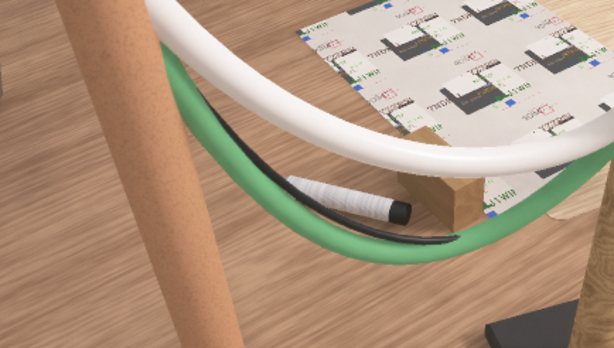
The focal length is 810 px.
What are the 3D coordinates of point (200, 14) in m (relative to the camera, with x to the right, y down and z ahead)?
(-0.105, -0.157, 0.809)

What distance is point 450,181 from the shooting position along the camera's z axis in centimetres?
54.8

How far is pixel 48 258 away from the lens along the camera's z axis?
59.2 cm

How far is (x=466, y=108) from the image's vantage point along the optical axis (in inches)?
26.20

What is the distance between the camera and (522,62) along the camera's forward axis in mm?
702

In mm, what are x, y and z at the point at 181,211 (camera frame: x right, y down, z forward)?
(-44, 13, 289)

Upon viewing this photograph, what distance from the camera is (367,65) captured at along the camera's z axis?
2.364 feet

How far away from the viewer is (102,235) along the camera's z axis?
603mm

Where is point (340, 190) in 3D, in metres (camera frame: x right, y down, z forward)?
(0.024, 0.012, 0.589)

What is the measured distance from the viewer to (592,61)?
0.69 metres

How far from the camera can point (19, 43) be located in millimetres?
803

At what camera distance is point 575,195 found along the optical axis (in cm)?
58.3
